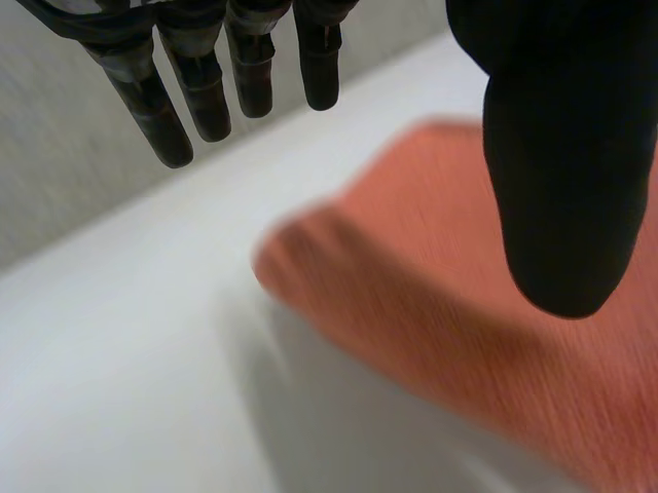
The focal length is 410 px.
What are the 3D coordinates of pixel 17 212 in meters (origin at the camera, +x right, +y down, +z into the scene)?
(-0.447, -0.054, 0.572)

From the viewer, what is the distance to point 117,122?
22.99 inches

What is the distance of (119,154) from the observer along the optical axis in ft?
1.972

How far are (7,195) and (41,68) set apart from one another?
0.597ft

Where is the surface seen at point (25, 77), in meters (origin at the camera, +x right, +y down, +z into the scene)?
(-0.395, -0.224, 0.519)

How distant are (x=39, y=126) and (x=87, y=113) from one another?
6.3 cm

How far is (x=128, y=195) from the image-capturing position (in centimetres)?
62.7

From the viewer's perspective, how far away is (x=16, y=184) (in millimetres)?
559

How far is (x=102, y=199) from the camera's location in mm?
613

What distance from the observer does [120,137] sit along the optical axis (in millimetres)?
594

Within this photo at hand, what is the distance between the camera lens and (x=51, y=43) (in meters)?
0.517

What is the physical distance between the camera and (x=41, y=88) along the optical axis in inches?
20.88

